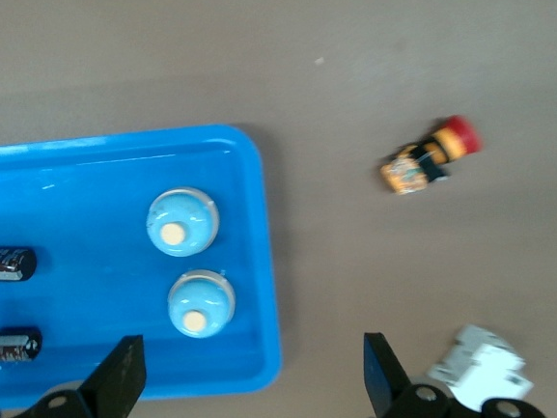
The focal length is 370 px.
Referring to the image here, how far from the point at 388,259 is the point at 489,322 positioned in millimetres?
131

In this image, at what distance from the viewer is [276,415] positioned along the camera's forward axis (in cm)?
41.9

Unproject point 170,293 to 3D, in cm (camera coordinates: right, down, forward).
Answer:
(-10.4, 8.2, 36.0)

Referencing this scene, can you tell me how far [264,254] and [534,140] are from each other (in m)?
0.266

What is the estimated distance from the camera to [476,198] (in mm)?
351

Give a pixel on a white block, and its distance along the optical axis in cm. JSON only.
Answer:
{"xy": [478, 374], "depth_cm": 36.3}

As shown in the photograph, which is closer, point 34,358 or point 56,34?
point 56,34

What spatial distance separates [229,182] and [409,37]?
0.203 meters

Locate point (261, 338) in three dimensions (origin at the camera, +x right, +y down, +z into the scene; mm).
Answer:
(-17, 128, 371)

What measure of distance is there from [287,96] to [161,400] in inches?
13.92

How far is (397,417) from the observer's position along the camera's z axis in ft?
0.306

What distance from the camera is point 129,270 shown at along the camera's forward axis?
1.228ft

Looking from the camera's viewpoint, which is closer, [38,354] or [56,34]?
[56,34]

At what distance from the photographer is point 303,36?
317 mm

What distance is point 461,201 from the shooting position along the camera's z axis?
352mm

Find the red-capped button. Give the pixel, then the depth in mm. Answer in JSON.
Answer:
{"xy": [430, 159], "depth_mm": 316}

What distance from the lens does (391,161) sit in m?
0.328

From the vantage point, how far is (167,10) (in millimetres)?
313
